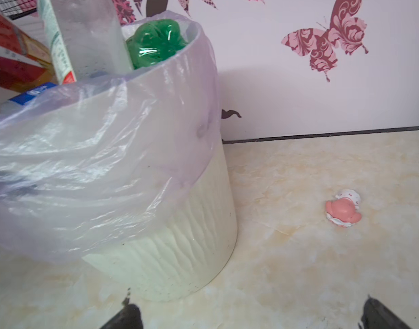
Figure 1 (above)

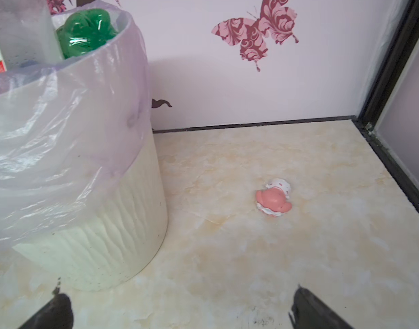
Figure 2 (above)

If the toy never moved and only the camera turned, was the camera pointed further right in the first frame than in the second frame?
No.
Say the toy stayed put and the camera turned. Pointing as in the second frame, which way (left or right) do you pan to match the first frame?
Left.
